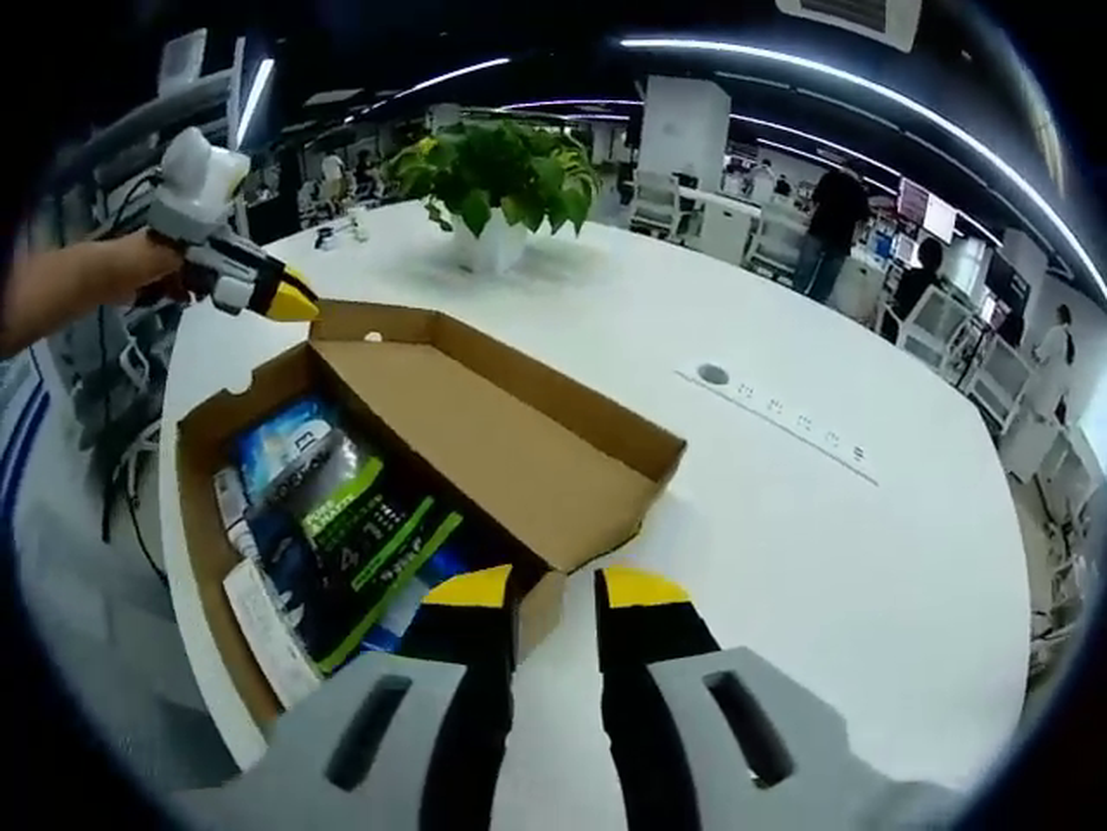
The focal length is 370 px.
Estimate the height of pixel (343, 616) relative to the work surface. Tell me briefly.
Measured up from the work surface, pixel (343, 616) is at 2.1 inches.
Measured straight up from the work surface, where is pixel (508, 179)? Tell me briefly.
Pixel (508, 179) is 7.1 inches above the work surface.
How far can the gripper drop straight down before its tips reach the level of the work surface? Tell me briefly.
To bring its tips level with the work surface, the hand must descend 4.2 inches.
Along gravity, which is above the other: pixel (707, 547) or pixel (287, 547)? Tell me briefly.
Of pixel (707, 547) and pixel (287, 547), pixel (287, 547) is higher.
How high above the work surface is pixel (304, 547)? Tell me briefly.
Pixel (304, 547) is 1.9 inches above the work surface.
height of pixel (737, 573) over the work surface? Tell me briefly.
Relative to the work surface, the height of pixel (737, 573) is 0.0 inches.
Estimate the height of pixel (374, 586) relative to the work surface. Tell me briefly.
Relative to the work surface, the height of pixel (374, 586) is 2.2 inches.
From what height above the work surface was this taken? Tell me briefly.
The lens's height over the work surface is 9.1 inches.
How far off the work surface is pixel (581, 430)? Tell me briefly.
Pixel (581, 430) is 0.8 inches above the work surface.
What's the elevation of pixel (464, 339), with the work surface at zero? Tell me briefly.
Relative to the work surface, the height of pixel (464, 339) is 1.6 inches.
